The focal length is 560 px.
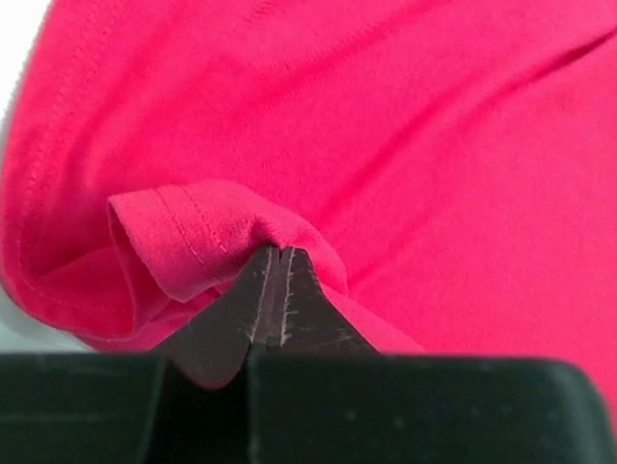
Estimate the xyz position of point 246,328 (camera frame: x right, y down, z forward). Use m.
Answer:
(-0.010, 0.015, 0.090)

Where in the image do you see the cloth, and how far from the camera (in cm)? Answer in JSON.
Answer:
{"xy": [400, 90], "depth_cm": 26.3}

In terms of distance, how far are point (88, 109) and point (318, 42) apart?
9.9 centimetres

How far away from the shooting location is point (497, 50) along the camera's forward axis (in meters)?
0.30

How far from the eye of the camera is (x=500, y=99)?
0.30m

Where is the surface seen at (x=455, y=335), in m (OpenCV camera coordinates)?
(0.081, 0.057, 0.314)

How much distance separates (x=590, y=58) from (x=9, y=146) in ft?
1.08

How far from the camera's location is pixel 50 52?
0.569 feet

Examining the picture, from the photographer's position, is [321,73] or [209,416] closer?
[209,416]

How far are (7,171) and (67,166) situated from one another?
0.02 metres

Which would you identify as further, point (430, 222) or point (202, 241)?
point (430, 222)

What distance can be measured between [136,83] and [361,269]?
0.13m

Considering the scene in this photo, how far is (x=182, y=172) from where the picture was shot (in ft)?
0.68

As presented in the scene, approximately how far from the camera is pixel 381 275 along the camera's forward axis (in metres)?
0.28

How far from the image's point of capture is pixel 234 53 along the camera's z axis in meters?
0.21

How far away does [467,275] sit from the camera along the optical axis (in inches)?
12.28

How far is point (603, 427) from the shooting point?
1.28 inches

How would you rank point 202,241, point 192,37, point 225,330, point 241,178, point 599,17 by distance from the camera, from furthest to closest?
point 599,17, point 241,178, point 192,37, point 202,241, point 225,330
